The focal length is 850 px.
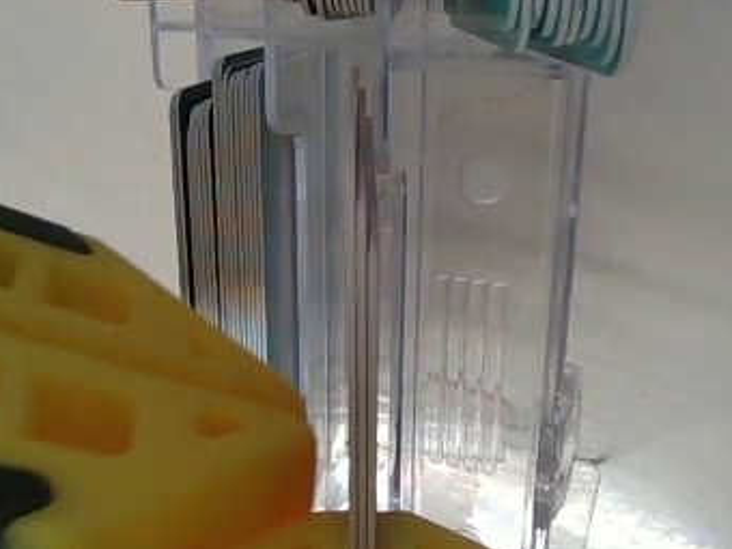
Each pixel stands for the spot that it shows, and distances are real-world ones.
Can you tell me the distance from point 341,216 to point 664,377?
9.3 centimetres

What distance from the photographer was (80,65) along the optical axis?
0.221 meters

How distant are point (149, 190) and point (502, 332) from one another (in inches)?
3.94

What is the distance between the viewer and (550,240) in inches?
7.35

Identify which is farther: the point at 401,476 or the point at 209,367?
the point at 401,476

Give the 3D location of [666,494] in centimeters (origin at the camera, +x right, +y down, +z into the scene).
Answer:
(6.9, 5.0, 19.6)

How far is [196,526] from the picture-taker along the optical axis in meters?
0.078

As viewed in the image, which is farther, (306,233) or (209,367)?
(306,233)

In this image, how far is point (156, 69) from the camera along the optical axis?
0.690ft

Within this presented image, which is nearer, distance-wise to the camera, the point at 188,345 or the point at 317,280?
the point at 188,345

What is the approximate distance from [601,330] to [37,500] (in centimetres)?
14.7

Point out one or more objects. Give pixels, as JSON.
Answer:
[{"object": "clear rack", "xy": [500, 272]}]

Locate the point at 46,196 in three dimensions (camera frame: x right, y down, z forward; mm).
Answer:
(-91, -22, 238)

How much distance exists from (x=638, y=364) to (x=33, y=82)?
172mm

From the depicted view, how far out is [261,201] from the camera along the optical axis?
0.125 metres

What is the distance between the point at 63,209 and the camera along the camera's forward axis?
0.778 ft

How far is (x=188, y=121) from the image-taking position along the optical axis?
0.126 m

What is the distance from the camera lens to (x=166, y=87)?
21.3 centimetres
